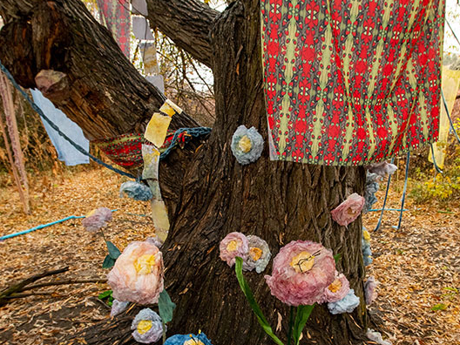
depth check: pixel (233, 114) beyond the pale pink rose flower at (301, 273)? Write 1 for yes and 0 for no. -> 1
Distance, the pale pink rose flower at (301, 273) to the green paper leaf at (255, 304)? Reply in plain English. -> A straight line from the pale pink rose flower at (301, 273) to the green paper leaf at (255, 304) would be 0.19 m long.
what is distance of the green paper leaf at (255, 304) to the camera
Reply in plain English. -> In camera coordinates, the green paper leaf at (255, 304) has a depth of 1.44 m.
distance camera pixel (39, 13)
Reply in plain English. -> The depth at pixel (39, 13) is 1.72 m.
